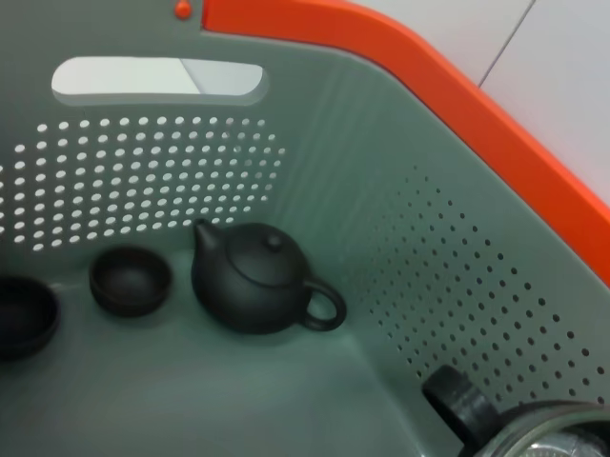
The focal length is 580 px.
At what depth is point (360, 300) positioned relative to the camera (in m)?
0.39

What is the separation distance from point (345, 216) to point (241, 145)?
85 millimetres

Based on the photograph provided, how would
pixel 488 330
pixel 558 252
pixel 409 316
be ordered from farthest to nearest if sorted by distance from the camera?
pixel 409 316 > pixel 488 330 > pixel 558 252

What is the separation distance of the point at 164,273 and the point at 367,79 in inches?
6.92

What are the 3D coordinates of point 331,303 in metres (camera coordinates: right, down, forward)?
(0.014, 0.050, 0.403)

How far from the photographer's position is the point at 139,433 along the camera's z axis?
0.31 metres

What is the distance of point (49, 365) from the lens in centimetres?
32.3

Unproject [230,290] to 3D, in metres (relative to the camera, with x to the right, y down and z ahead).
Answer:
(-0.050, 0.037, 0.355)

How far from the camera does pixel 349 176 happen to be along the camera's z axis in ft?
1.23

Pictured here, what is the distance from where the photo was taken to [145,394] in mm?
330

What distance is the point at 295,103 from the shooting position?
0.35 meters

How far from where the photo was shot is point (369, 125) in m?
0.35

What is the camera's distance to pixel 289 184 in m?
0.40

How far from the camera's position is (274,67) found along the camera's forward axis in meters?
0.33

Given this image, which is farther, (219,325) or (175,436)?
(219,325)

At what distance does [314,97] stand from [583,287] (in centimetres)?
18.5

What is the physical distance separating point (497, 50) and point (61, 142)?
0.23 metres

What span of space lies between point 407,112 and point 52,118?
0.19m

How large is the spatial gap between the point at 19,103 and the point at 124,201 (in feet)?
0.30

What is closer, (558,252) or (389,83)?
(558,252)

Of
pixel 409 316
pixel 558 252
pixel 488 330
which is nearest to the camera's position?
pixel 558 252

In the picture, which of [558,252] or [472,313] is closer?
[558,252]

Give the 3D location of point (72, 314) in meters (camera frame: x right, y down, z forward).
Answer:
(-0.142, 0.050, 0.348)
